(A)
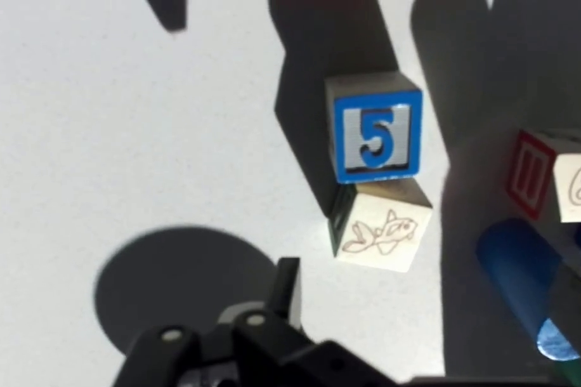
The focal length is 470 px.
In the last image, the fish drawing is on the right.
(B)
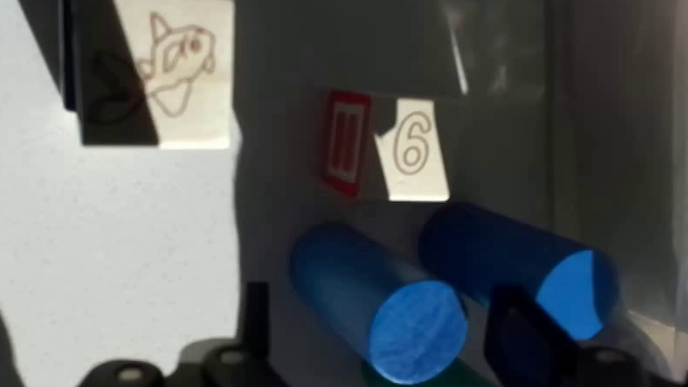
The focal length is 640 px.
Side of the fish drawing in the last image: left.
